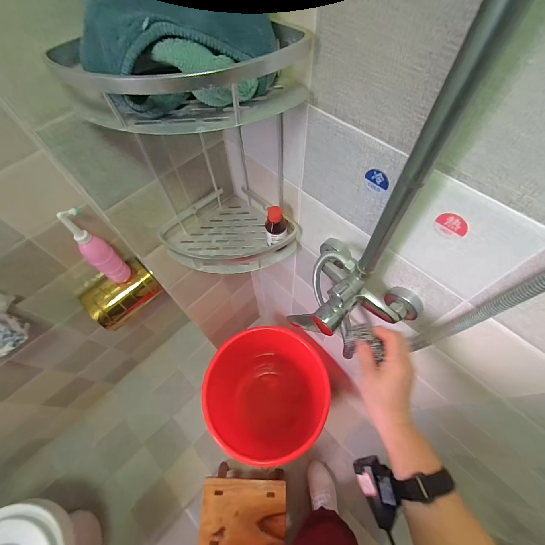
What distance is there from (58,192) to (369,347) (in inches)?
31.01

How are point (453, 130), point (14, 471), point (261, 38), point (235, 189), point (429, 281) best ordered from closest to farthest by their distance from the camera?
point (453, 130) → point (261, 38) → point (429, 281) → point (235, 189) → point (14, 471)

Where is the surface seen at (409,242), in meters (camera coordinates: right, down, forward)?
(0.188, -0.041, 0.383)

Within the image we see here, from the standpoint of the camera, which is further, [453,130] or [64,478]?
[64,478]

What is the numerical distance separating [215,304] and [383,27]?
865 millimetres

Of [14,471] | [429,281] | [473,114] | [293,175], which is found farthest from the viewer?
[14,471]

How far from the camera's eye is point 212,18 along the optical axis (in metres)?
0.283

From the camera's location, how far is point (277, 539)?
34.27 inches

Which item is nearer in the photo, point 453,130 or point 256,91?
point 453,130

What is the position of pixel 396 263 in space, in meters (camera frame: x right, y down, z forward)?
(0.189, -0.014, 0.428)

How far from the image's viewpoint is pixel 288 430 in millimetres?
1234

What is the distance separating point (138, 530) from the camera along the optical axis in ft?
3.390

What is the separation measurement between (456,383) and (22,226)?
3.192 feet

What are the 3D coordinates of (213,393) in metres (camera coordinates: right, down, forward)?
(-0.239, 0.491, 1.133)

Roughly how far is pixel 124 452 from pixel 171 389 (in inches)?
12.11

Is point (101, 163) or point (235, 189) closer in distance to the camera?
point (101, 163)

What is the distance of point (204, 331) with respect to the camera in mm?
1070

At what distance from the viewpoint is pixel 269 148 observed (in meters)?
0.471

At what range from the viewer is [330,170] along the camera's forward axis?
406mm

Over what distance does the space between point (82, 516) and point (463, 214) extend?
1.472 metres

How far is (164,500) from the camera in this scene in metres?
1.067

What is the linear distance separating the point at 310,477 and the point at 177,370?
0.728 metres

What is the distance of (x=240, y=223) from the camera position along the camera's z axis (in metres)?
0.642
